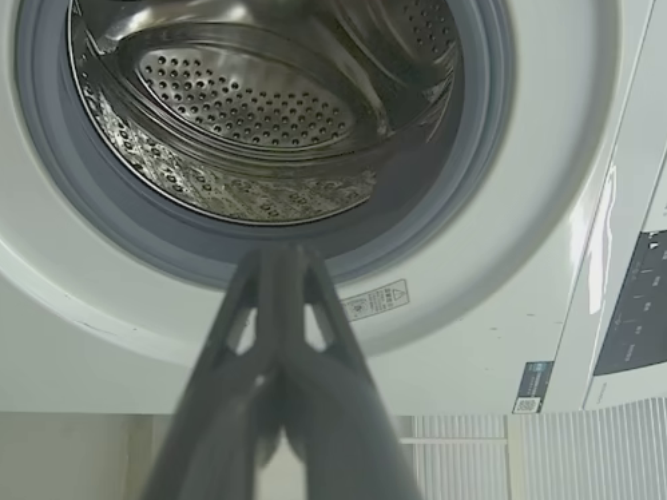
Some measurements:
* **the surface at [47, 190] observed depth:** 485 millimetres
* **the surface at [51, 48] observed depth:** 425 millimetres
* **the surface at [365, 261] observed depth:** 528 millimetres
